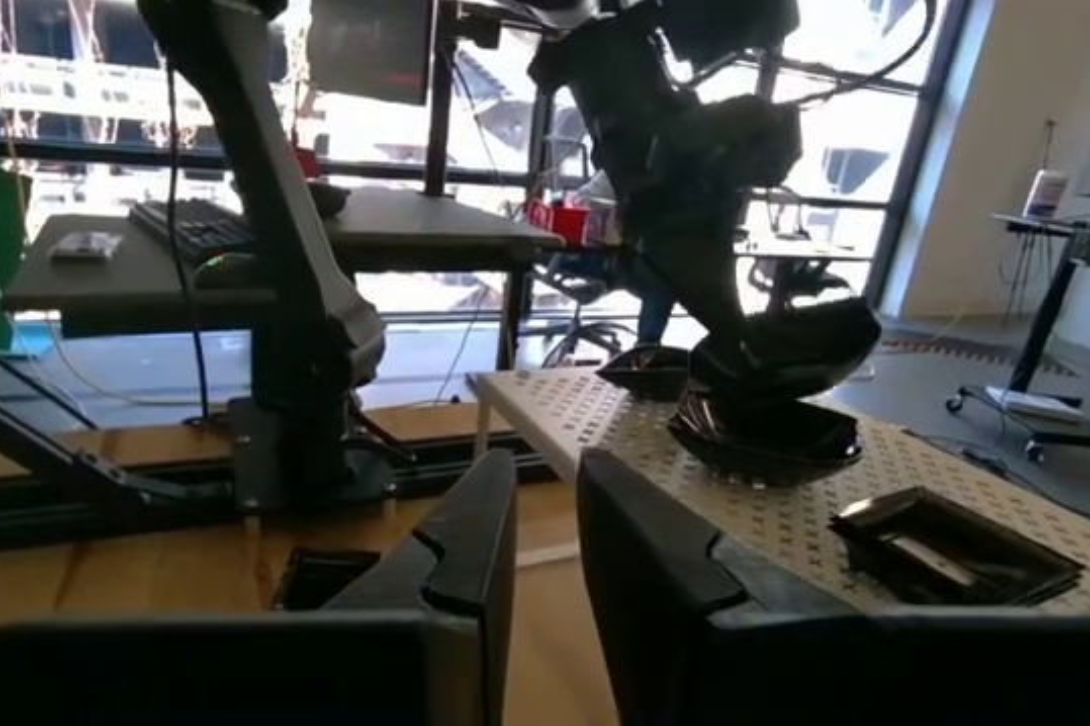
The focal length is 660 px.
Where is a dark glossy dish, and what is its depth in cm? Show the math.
Pixel: (781, 443)
Edges: (673, 432), (860, 451)
Size in the image = √((860 - 673)² + (451 - 432)²) = 188 px
Physical size ≈ 9.0 cm
Distance = focal length · physical size / size in the image = 660 · 9.0 / 188 = 31.6 cm
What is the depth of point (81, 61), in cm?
260.9
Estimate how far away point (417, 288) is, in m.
3.49
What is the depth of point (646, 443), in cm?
35.3
